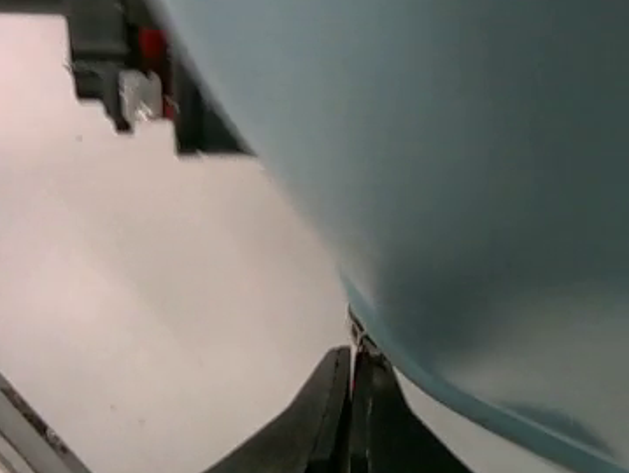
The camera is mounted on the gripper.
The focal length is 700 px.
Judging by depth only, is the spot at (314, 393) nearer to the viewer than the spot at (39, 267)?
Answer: Yes
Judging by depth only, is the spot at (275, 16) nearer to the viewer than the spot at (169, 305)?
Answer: Yes
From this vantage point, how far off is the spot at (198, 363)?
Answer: 25.8 cm
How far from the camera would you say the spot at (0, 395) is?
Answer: 27.6 cm
